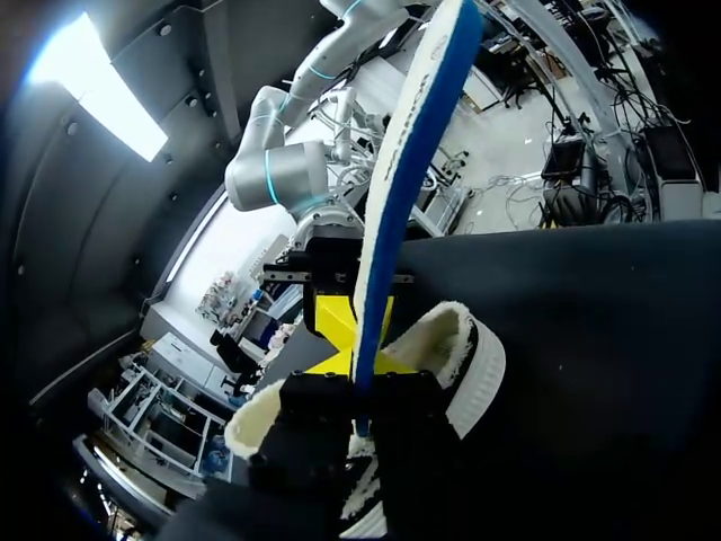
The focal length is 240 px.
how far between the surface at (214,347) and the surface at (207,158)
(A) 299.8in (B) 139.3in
B
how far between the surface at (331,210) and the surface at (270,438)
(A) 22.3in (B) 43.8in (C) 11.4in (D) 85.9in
C
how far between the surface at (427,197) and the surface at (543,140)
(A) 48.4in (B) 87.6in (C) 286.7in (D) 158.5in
A
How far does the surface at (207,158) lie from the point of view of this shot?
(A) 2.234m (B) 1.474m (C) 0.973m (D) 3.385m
D
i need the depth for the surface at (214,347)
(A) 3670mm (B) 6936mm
A
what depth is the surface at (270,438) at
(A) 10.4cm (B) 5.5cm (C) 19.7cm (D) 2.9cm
B
